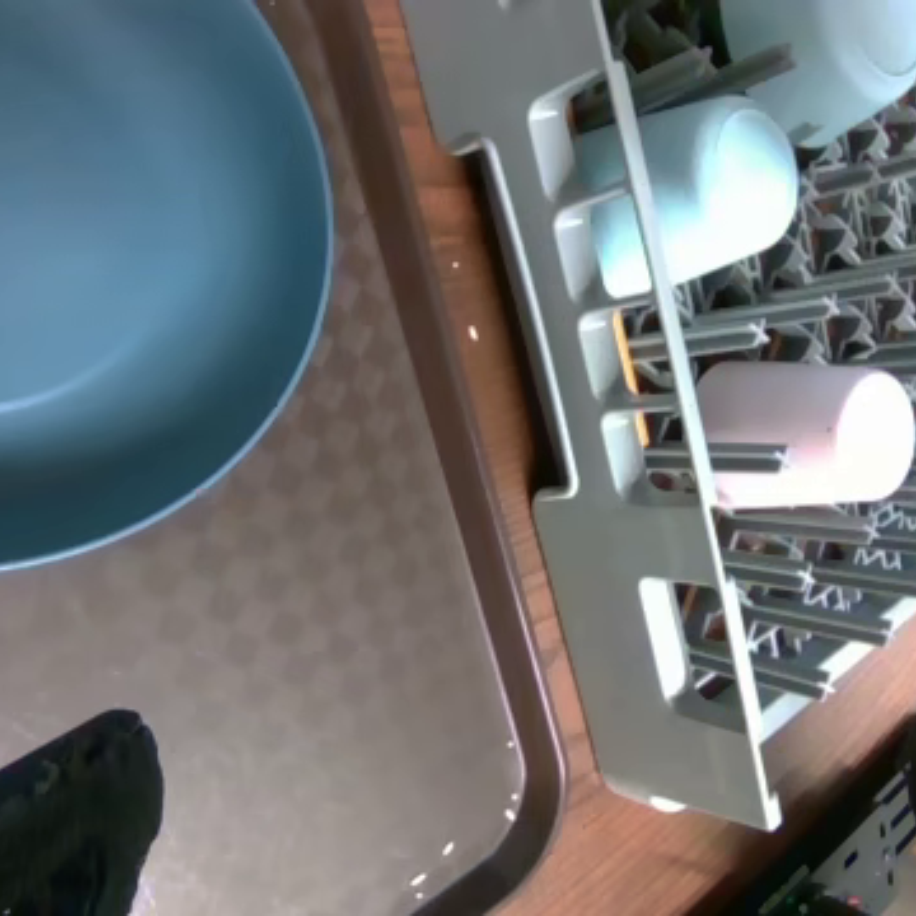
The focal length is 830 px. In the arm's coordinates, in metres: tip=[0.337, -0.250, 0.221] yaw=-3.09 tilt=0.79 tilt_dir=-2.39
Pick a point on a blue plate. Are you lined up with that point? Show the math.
Blue plate: at (21, 215)
Going straight down, the gripper lands at: (110, 563)
Gap right in the image ~ -0.028 m
Gap up in the image ~ 0.110 m
Image right, in the arm's axes = (cos(yaw), sin(yaw)) = (cos(-3.09), sin(-3.09)) = (-0.999, -0.052)
Image up, in the arm's axes = (-sin(yaw), cos(yaw)) = (0.052, -0.999)
Move = gap right * image right + gap up * image up = -0.028 * (-0.999, -0.052) + 0.110 * (0.052, -0.999) = (0.034, -0.108) m
Goal = tip + move = (0.337, -0.250) + (0.034, -0.108) = (0.371, -0.358) m
Length of the move = sqrt(0.034**2 + (-0.108)**2) = 0.113 m
Lined up (within 0.02 m)? 0.113 >= 0.02, so no
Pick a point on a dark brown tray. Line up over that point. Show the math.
Dark brown tray: at (298, 622)
Going straight down, the gripper lands at: (110, 563)
Gap right in the image ~ 0.066 m
Gap up in the image ~ -0.025 m
Image right, in the arm's axes = (cos(yaw), sin(yaw)) = (cos(-3.09), sin(-3.09)) = (-0.999, -0.052)
Image up, in the arm's axes = (-sin(yaw), cos(yaw)) = (0.052, -0.999)
Move = gap right * image right + gap up * image up = 0.066 * (-0.999, -0.052) + (-0.025) * (0.052, -0.999) = (-0.067, 0.022) m
Goal = tip + move = (0.337, -0.250) + (-0.067, 0.022) = (0.270, -0.228) m
Length of the move = sqrt((-0.067)**2 + 0.022**2) = 0.071 m
Already lined up (within 0.02 m)? 0.071 >= 0.02, so no
